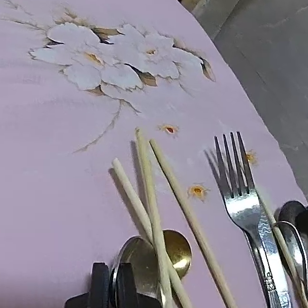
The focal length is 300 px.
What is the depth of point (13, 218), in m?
0.142
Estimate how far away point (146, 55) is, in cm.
25.9
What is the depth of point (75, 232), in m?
0.149
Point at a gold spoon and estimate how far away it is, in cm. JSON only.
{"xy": [178, 253], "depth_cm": 15.4}
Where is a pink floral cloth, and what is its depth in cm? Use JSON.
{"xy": [18, 75], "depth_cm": 19.3}
